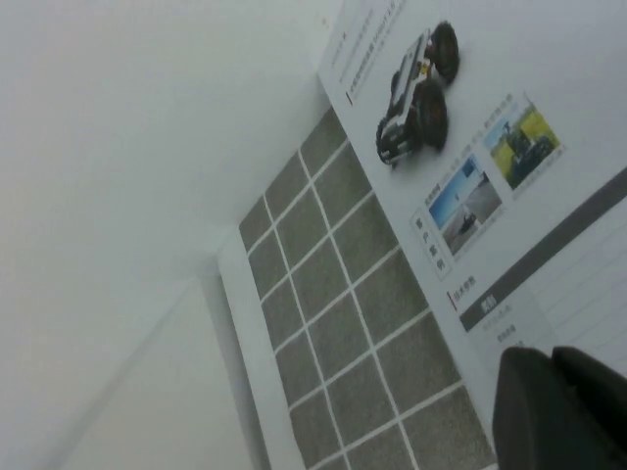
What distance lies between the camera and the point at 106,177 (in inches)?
14.64

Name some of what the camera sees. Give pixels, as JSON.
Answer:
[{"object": "black buggy-like car", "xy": [418, 90]}]

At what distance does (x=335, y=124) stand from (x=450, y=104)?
0.399 ft

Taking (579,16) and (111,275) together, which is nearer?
(579,16)

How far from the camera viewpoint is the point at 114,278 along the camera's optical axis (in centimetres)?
46.4

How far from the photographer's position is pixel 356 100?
365mm

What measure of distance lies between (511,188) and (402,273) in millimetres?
98

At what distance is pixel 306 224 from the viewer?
0.427 metres

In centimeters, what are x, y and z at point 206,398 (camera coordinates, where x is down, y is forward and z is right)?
(13.5, 51.4, -9.0)

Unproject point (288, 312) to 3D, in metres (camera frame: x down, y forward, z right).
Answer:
(0.052, 0.435, -0.016)

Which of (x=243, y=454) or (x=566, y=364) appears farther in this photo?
(x=243, y=454)

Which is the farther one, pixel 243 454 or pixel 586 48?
pixel 243 454

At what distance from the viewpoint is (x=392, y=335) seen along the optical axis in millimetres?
352

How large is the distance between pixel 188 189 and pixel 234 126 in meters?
0.061

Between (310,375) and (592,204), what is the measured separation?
0.762ft

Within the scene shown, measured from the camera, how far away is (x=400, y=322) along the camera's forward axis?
0.348 meters

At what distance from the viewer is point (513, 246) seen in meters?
0.272

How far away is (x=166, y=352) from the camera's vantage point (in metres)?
0.581
